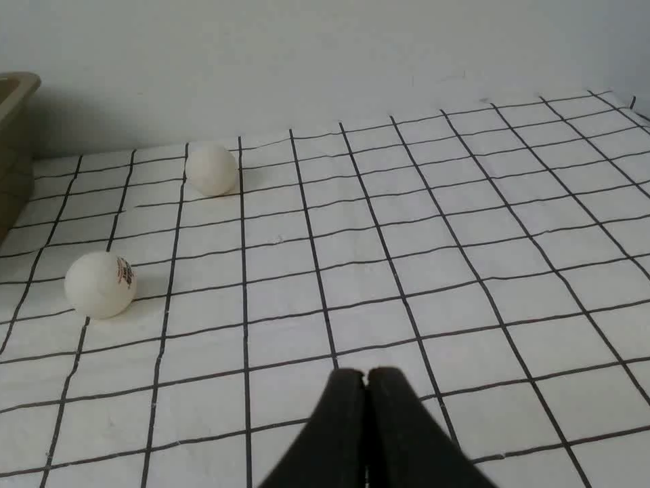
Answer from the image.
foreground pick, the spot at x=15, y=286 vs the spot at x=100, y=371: spot at x=100, y=371
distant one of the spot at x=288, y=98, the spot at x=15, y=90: spot at x=288, y=98
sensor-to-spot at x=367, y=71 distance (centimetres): 56.2
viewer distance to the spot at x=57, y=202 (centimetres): 51.3
